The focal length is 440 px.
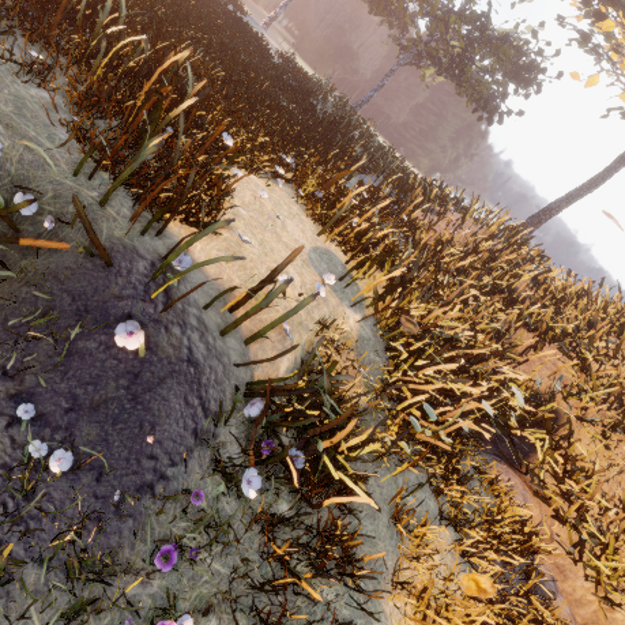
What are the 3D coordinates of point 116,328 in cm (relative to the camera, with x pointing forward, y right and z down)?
(374, -175, 14)

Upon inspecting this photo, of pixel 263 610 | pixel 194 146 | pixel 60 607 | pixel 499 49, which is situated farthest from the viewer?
pixel 499 49

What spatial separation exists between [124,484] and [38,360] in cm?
141

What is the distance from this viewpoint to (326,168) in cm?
1193

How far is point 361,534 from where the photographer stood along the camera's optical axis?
5075 millimetres

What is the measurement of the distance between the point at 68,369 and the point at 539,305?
1228 cm

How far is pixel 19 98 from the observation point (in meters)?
4.64

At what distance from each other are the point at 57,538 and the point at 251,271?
3711 mm

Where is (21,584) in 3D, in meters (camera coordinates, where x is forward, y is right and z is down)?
(3.13, -2.11, 1.95)

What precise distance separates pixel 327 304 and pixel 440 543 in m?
3.57

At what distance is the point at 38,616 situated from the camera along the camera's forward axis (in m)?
3.11

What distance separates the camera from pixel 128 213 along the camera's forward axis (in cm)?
477

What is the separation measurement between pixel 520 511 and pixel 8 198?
31.2ft

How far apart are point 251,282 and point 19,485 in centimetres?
341

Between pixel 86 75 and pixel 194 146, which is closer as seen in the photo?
pixel 86 75

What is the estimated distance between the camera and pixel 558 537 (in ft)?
32.0

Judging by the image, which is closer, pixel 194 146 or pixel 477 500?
pixel 194 146

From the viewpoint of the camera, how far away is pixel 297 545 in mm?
4532

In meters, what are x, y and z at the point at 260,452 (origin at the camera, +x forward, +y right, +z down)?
(4.97, -0.60, 1.53)

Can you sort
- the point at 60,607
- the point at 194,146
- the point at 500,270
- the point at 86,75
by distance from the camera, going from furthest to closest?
the point at 500,270, the point at 194,146, the point at 86,75, the point at 60,607

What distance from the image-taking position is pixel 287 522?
4.86 metres

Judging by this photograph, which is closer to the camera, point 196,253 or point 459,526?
point 196,253

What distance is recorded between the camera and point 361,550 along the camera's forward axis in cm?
542
